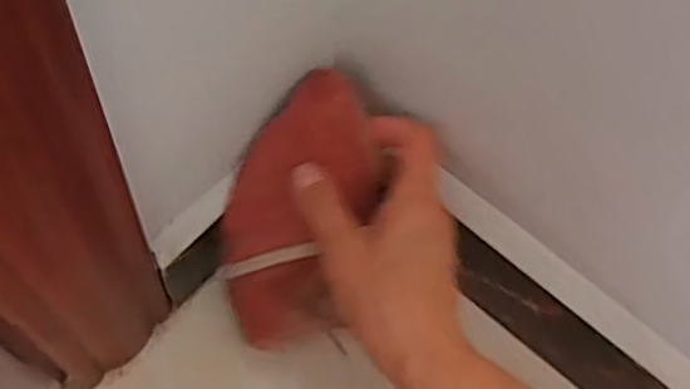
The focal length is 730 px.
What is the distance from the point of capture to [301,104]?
0.380 m

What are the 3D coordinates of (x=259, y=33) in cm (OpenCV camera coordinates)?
(-4.3, -8.0, 36.5)

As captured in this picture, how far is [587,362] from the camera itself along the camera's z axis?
0.442m

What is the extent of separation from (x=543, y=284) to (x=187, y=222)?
0.663 feet

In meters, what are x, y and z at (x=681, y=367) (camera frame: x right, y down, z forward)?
(0.182, 0.093, 0.395)

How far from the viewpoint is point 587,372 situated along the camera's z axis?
0.450m

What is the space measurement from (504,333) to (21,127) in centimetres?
35.5

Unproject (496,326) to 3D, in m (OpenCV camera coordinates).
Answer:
(0.100, 0.088, 0.485)

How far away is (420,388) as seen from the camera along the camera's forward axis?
32.4cm

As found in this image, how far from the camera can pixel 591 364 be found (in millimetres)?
443

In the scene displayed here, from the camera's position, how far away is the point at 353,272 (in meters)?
0.343

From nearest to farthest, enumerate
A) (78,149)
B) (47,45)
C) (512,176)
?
(47,45) → (78,149) → (512,176)

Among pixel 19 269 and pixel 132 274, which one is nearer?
pixel 19 269

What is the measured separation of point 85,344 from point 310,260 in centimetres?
12.9

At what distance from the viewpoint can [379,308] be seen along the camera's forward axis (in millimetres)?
334

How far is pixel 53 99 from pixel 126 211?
0.339 feet

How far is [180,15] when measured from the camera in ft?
1.132

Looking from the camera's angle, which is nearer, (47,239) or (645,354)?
(47,239)

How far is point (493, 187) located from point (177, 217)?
0.175m

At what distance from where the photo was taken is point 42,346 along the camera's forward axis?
353 mm

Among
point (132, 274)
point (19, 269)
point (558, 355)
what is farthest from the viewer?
point (558, 355)

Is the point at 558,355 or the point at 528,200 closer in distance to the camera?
the point at 528,200

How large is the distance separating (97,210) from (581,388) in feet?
1.080
